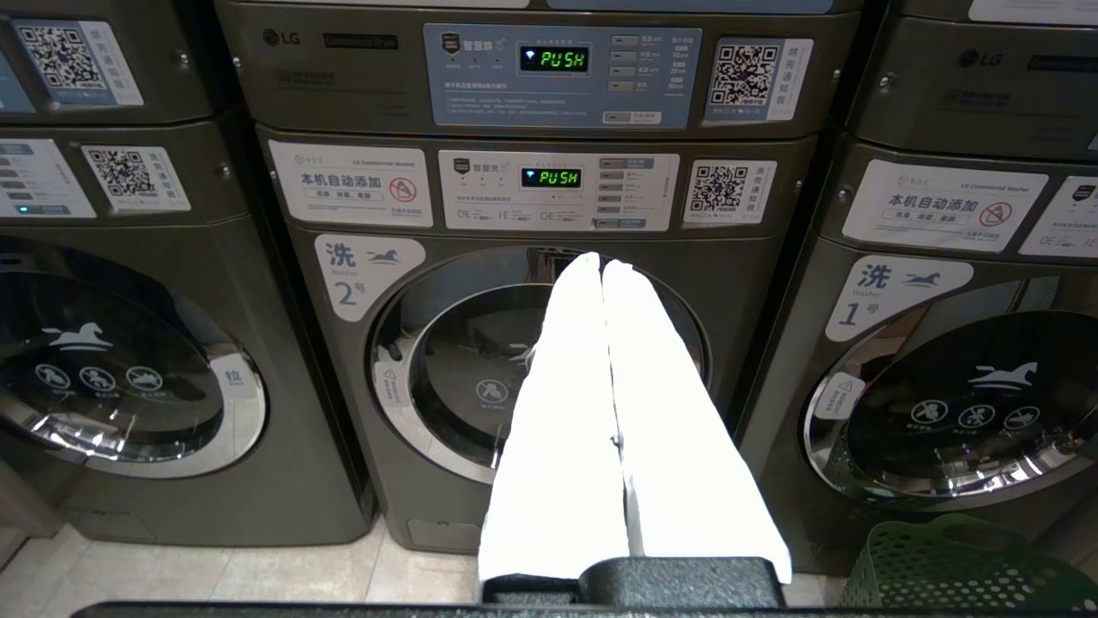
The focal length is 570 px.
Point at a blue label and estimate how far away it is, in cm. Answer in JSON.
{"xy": [520, 75], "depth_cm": 59.2}
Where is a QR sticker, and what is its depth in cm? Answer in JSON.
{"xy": [745, 61], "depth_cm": 59.1}
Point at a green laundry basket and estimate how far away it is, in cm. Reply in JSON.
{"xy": [928, 567], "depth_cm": 104.8}
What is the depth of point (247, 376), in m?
0.923
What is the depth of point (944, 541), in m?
1.008
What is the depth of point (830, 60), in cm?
60.1
